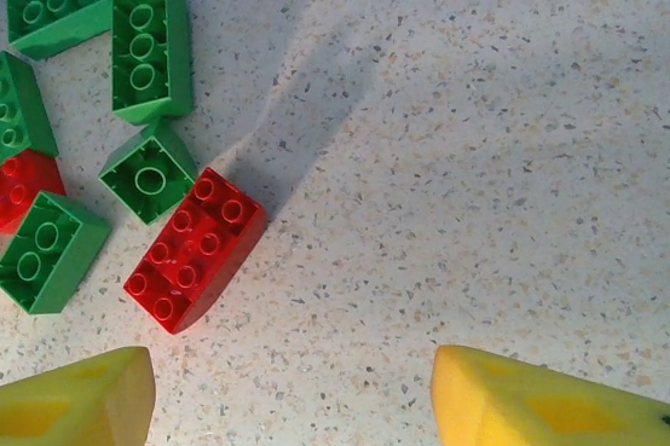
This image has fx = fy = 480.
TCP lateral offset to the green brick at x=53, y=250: left by 0.11 m
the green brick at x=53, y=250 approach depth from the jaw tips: 0.11 m
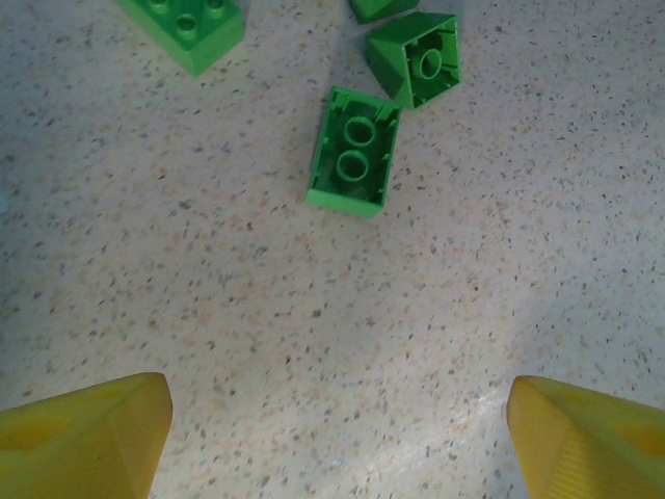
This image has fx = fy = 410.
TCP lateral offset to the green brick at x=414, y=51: right by 0.03 m
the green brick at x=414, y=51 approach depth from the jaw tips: 0.14 m
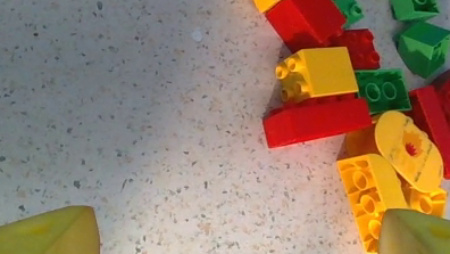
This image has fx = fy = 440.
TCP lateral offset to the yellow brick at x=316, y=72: right by 0.05 m
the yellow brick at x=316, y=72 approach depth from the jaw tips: 0.18 m
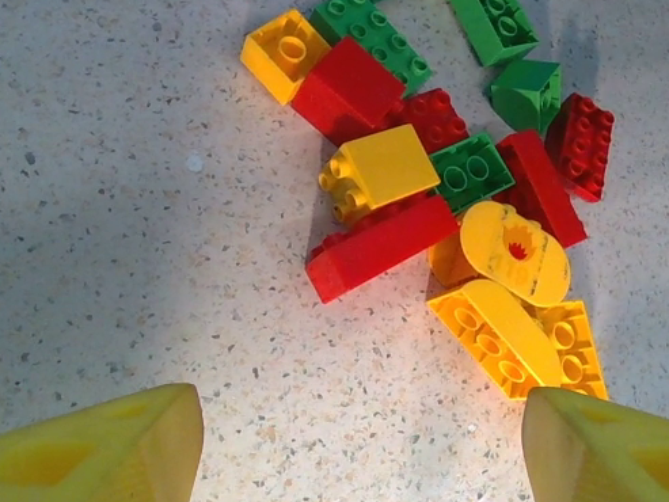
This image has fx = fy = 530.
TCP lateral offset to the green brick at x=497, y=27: right by 0.08 m
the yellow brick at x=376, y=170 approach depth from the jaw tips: 0.15 m
